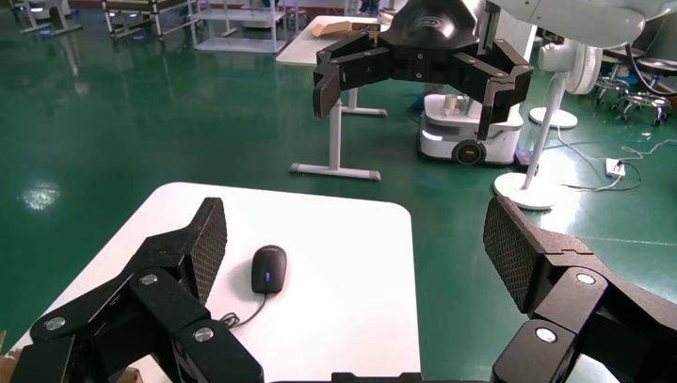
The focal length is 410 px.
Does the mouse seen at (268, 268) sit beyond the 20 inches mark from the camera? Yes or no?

Yes.

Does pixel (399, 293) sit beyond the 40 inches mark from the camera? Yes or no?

No.

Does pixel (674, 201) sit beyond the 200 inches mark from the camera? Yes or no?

No.

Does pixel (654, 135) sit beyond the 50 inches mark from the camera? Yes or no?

Yes.

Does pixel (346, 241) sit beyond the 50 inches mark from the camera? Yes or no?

No.

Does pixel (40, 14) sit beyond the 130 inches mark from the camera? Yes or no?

Yes.

